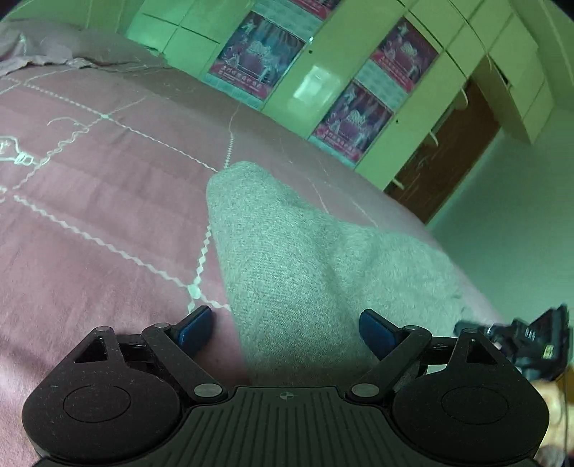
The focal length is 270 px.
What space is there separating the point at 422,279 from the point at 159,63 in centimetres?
91.0

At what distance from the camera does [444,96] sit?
146.2 cm

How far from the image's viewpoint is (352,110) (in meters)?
1.452

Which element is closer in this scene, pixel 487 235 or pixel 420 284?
pixel 420 284

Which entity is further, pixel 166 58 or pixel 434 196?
pixel 434 196

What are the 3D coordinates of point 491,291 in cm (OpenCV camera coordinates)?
(185.1, 37.8, 189.4)

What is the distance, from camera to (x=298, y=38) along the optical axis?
44.23 inches

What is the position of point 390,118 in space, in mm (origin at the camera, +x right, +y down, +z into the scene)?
(681, -864, 1527)

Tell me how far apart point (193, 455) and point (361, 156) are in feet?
5.976

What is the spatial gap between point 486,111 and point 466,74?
96.0cm

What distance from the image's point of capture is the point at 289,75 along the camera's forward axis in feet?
4.116

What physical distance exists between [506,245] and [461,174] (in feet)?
3.123

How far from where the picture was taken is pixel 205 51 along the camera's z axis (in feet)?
3.502

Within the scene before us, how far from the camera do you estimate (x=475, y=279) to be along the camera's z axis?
6.849 feet

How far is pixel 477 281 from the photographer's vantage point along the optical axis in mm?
2058

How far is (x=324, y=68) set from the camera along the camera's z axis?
1263 millimetres

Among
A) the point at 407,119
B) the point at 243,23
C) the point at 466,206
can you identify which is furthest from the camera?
the point at 466,206

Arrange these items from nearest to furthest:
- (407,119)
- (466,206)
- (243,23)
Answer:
(243,23)
(407,119)
(466,206)

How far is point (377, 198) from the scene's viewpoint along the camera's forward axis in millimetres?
750

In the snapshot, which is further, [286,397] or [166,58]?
[166,58]

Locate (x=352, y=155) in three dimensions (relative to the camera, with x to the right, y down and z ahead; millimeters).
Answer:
(431, -617, 1644)

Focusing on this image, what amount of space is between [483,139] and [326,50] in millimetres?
2162

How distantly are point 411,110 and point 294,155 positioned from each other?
4.958 ft
